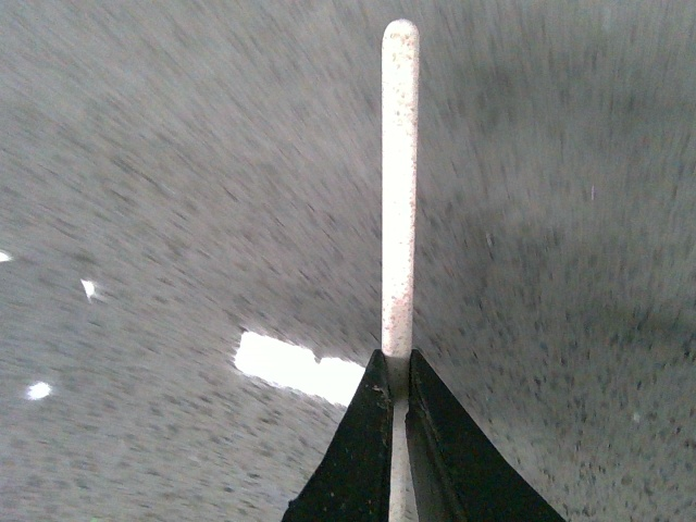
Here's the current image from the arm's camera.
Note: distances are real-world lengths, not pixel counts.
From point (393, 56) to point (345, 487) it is 0.073 m.
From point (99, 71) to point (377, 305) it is 0.192 m.
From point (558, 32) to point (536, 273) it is 0.100 m.
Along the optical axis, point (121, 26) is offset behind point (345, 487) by 0.164 m.
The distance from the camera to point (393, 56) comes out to 0.078 m.
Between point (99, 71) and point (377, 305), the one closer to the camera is point (377, 305).
